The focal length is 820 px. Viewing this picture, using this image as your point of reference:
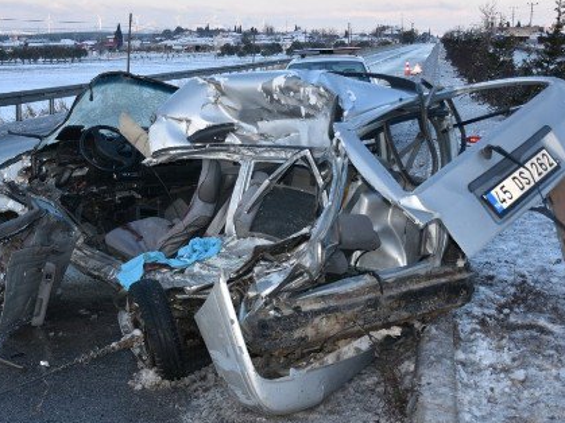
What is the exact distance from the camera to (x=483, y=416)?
4.24 metres

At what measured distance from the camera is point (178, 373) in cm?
487

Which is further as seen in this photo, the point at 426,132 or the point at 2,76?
the point at 2,76

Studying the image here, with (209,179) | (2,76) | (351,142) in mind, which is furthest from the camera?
(2,76)

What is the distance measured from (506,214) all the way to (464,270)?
0.55 metres

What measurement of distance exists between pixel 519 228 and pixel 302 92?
3780 mm

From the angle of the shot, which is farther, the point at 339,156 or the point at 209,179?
the point at 209,179

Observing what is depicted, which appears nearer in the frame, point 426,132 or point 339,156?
point 339,156

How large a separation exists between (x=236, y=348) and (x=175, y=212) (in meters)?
3.27

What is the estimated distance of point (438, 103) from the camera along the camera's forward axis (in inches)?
245

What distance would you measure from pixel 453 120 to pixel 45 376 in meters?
3.71

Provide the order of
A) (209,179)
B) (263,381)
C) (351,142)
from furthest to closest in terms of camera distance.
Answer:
(209,179) > (351,142) > (263,381)

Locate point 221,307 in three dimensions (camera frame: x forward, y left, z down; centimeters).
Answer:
(407, 30, 48)

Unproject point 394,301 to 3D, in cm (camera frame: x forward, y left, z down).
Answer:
(467, -64, 51)

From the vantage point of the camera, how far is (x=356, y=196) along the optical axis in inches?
204

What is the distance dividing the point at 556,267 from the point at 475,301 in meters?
1.22

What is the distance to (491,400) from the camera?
4471 mm

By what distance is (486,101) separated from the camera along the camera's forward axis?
22.3 m

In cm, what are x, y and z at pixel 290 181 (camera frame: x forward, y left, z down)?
(572, -6, -21)

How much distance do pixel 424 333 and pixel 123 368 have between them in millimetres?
2015

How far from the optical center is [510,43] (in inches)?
877

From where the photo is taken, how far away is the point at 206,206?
5.93m

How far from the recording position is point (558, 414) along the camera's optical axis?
430 centimetres
